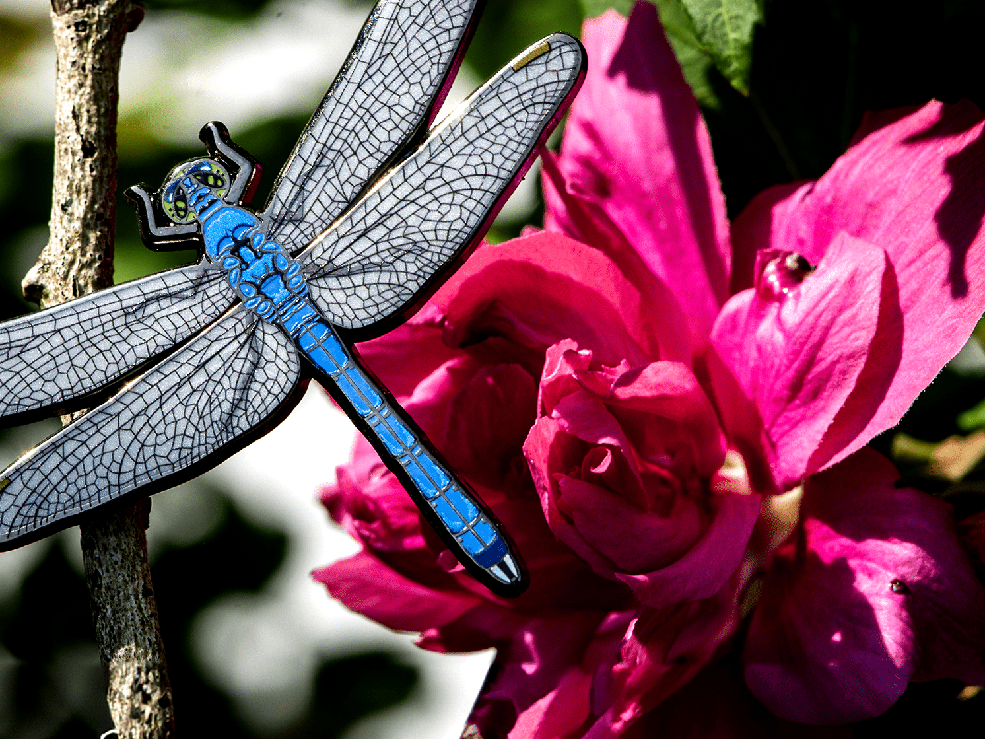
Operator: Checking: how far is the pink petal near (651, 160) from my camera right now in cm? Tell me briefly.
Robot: In this image, the depth of the pink petal near (651, 160) is roughly 16.6 centimetres.
